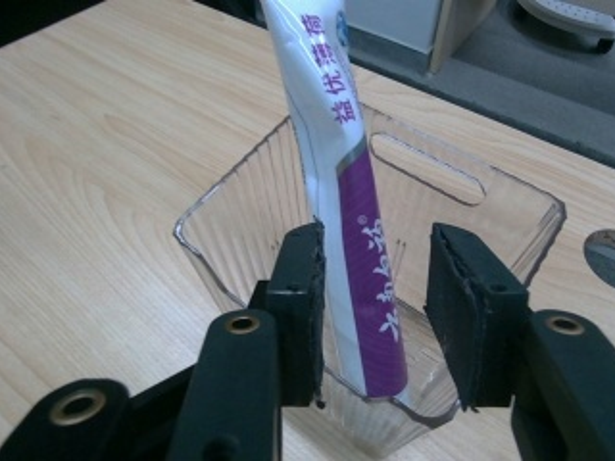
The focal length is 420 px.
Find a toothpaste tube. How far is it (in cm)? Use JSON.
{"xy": [306, 22], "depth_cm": 14.1}
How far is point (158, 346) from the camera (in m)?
0.23
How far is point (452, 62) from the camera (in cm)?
151.4
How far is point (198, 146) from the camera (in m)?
0.32
